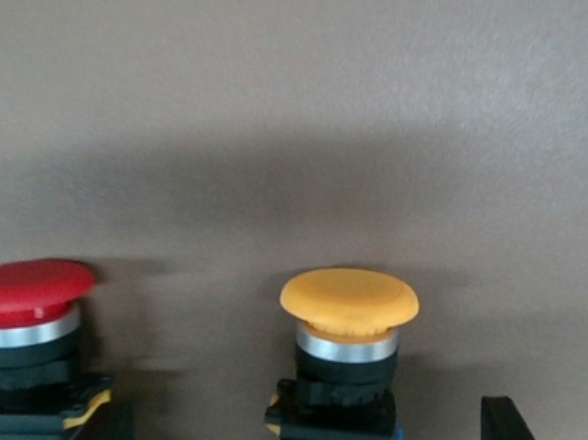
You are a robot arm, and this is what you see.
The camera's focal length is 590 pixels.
### When shrinking the frame from the left edge only, which survives the crop longest, the yellow button at pixel [346, 395] or the red button at pixel [22, 363]?
a) the yellow button
b) the red button
a

### Suppose the yellow button at pixel [346, 395] and the red button at pixel [22, 363] swapped spots. In the image, which side of the yellow button at pixel [346, 395] would the red button at pixel [22, 363] then be on: left or right?
a) left
b) right
b

